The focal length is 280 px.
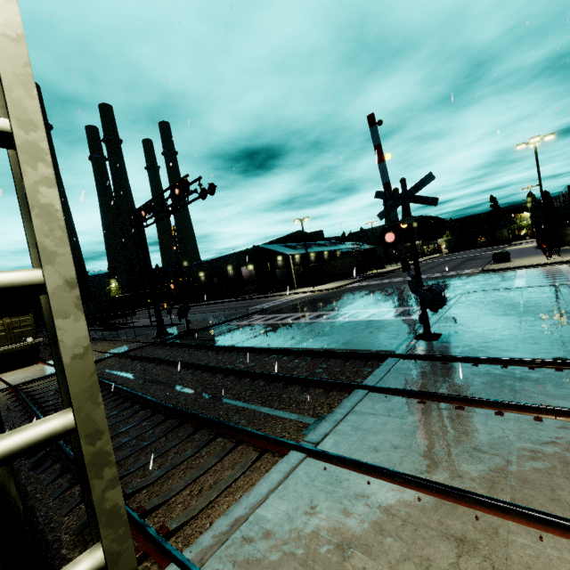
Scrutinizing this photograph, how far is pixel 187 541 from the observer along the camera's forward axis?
11.5 feet

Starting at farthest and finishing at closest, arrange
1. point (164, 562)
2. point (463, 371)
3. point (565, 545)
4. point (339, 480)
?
point (463, 371), point (339, 480), point (164, 562), point (565, 545)

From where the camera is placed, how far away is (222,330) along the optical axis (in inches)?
774

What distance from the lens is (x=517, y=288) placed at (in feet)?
47.7

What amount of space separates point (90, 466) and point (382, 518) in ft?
11.5

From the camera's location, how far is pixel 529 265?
23.0 m

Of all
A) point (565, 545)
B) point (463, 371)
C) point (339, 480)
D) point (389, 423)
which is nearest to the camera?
point (565, 545)

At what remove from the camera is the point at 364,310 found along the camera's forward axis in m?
17.6

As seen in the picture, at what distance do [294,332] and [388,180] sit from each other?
28.4ft

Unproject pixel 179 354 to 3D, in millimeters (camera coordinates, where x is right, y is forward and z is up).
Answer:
(-5323, 14375, -3481)

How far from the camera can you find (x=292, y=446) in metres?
4.66

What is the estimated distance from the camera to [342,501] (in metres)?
3.51

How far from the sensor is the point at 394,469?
145 inches

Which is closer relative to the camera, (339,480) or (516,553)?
(516,553)

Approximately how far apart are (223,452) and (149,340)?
16.5 m

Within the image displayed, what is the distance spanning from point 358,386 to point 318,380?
1086 millimetres

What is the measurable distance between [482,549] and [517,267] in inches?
1076

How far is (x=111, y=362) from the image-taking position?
15.2 metres

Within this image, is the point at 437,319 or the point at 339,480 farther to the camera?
the point at 437,319

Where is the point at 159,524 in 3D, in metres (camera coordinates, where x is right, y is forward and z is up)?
(-1.70, 3.87, -3.24)

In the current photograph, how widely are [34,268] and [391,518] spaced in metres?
4.01

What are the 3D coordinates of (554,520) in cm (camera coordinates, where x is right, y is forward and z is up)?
(255, 270, -223)

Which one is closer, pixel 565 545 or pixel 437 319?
pixel 565 545
